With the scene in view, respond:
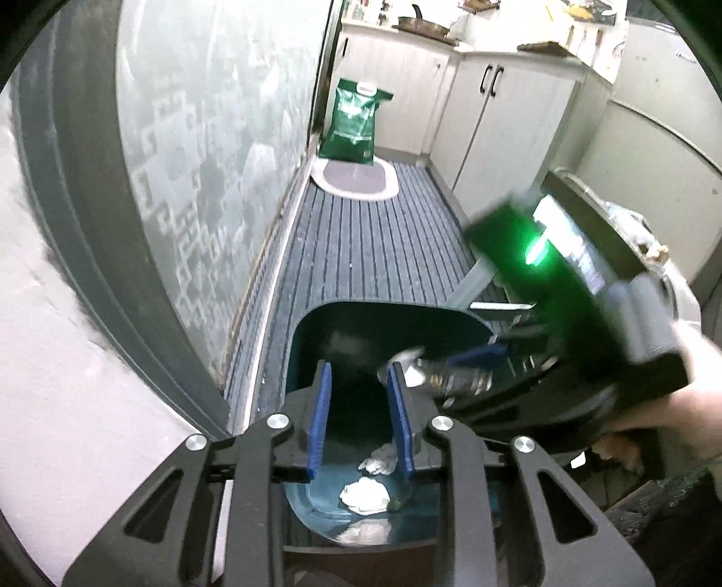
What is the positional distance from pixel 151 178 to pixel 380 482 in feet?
1.611

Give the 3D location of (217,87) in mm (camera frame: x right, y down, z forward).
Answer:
(-127, -190, 170)

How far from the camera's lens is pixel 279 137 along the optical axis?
18.20 inches

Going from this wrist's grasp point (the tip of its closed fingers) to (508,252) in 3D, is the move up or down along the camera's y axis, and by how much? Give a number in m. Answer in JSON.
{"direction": "up", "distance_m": 0.051}

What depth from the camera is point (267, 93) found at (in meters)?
0.309

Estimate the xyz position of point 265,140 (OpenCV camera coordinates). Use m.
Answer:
(-0.151, -0.258, 0.378)

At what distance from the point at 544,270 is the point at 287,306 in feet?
1.902

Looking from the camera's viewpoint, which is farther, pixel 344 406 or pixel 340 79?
pixel 340 79

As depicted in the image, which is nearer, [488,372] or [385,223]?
[488,372]

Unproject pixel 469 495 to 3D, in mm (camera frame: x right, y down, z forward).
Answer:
(26, 47, 50)

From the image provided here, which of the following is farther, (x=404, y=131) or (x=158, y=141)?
(x=404, y=131)

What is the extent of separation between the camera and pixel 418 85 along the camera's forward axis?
103.6 cm

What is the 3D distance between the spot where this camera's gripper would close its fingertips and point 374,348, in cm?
19.8

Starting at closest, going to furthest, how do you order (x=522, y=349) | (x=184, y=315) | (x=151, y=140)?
(x=151, y=140), (x=522, y=349), (x=184, y=315)

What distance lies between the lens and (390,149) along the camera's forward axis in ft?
4.369

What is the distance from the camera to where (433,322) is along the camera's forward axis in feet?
0.997

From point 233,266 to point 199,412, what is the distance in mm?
204

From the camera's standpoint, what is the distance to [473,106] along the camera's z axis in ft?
2.773

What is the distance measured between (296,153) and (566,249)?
802 mm

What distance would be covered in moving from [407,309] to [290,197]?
564 millimetres

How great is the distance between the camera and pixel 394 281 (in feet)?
2.408

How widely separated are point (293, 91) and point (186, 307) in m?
0.528

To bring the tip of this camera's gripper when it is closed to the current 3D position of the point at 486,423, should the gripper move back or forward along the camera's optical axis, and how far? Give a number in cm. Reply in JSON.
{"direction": "back", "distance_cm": 2.3}

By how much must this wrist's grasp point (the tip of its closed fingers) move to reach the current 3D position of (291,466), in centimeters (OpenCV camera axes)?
(-1.8, 1.1, -6.6)

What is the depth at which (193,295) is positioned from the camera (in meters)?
0.232

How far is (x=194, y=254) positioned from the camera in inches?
8.80

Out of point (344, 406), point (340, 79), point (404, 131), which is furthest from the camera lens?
point (404, 131)
